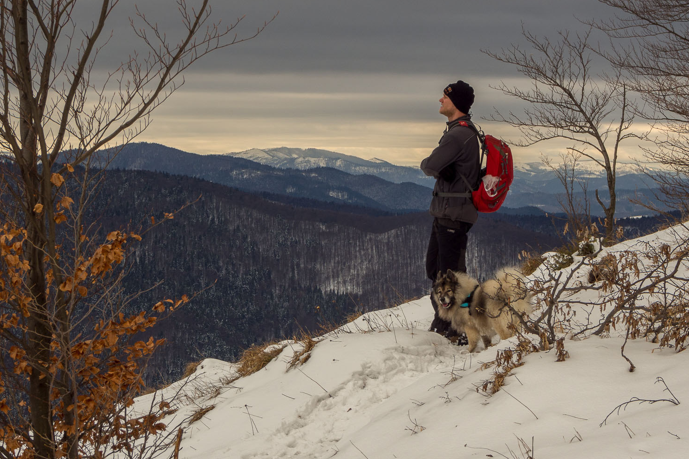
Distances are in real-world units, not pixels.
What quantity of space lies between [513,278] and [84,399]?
474cm

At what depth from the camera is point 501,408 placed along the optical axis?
411 cm

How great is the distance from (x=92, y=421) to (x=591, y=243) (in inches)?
411

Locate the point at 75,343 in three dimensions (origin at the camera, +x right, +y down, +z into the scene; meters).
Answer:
(-1.62, 0.69, 3.37)

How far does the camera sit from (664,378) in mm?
3861

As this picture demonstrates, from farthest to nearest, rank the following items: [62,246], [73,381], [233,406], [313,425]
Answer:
[233,406]
[313,425]
[62,246]
[73,381]

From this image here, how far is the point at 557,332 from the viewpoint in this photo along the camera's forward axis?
19.4ft

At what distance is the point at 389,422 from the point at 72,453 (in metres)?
2.55

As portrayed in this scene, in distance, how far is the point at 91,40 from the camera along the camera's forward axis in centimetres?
352

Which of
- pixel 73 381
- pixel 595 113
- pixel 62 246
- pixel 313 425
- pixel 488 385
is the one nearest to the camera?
pixel 73 381

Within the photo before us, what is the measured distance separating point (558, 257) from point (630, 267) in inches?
205

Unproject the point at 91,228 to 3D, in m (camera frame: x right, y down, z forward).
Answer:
(-1.81, -0.01, 3.99)

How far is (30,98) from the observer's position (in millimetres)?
3372

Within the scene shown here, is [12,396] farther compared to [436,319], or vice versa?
[436,319]

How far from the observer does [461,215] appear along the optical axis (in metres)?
6.11

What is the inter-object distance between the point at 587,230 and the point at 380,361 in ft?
20.6

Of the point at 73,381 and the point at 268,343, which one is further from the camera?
the point at 268,343

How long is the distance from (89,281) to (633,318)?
433 centimetres

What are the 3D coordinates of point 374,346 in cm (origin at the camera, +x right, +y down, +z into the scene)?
(33, 132, 654)

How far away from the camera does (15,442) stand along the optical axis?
337cm

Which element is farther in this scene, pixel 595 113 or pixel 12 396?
pixel 595 113

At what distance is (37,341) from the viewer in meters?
3.41

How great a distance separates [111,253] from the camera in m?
3.27
